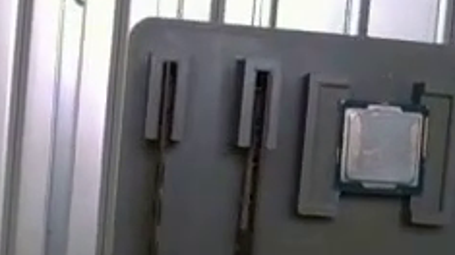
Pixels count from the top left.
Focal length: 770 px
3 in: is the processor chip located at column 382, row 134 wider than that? no
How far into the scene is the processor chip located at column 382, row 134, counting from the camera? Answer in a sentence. The camera sees the processor chip located at column 382, row 134 at a depth of 30.7 cm.
